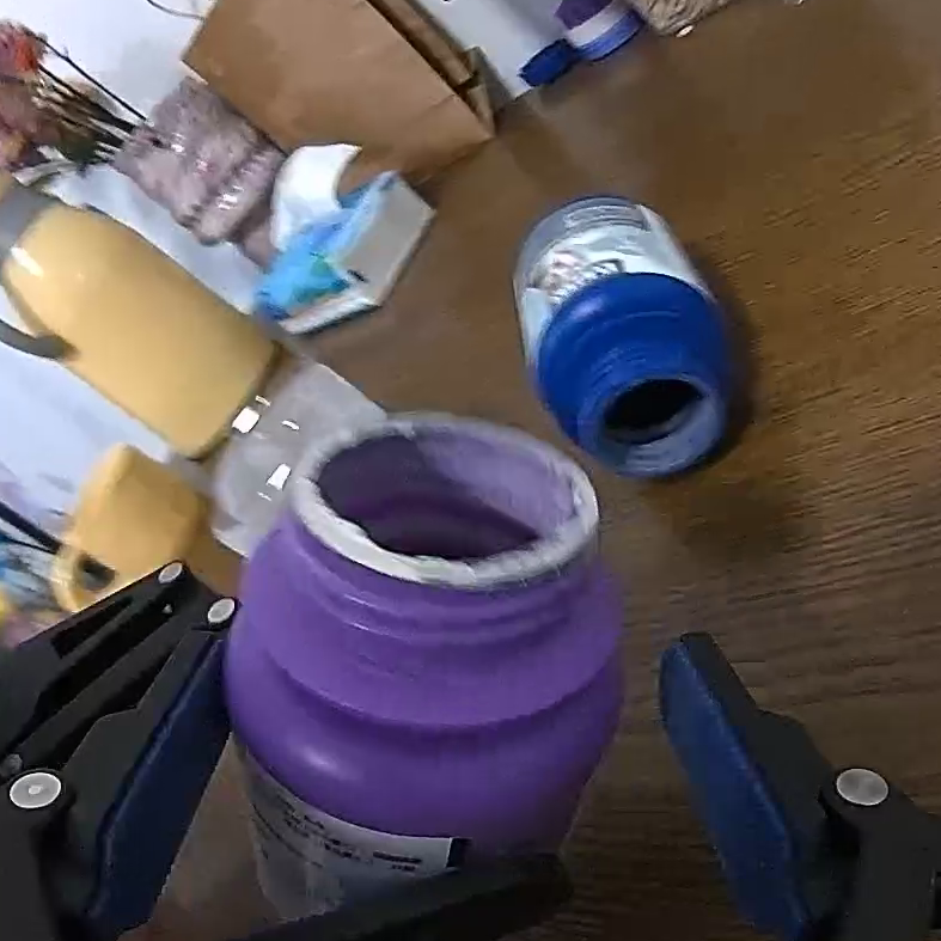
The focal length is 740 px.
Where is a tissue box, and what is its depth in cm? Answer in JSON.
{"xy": [342, 263], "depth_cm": 50.6}
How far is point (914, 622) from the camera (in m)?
0.144
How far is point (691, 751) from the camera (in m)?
0.096
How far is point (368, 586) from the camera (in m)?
0.088
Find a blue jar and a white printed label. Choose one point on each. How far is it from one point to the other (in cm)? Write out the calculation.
Blue jar: at (628, 350), depth ≈ 19.6 cm
White printed label: at (615, 237), depth ≈ 22.3 cm
Offset in the image plane ≈ 4.0 cm
Depth offset = 22.3 - 19.6 = 2.7 cm
Distance = sqrt(offset in the image plane^2 + depth offset^2) = sqrt(4.0^2 + 2.7^2) = 4.8 cm
